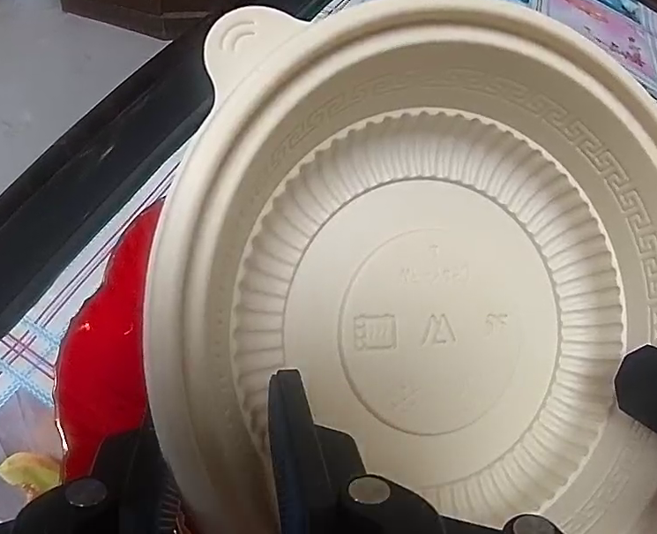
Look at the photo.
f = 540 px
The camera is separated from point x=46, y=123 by 123 cm.
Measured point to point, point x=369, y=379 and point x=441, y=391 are 2 cm apart.
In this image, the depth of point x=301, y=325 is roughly 14 cm.
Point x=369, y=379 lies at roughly 14 cm from the camera.
